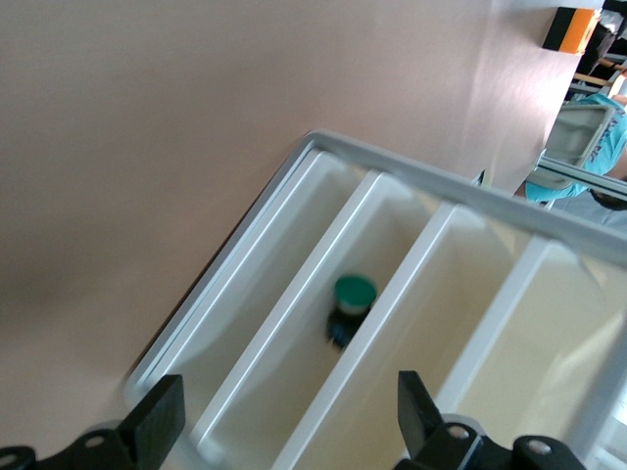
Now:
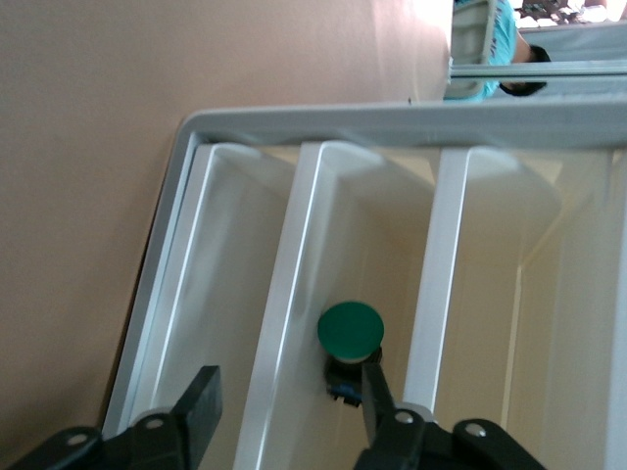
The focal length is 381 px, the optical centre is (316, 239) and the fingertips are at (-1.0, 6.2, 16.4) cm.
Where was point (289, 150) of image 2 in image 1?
[363, 171]
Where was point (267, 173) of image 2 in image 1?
[344, 180]
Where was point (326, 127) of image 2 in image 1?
[392, 167]
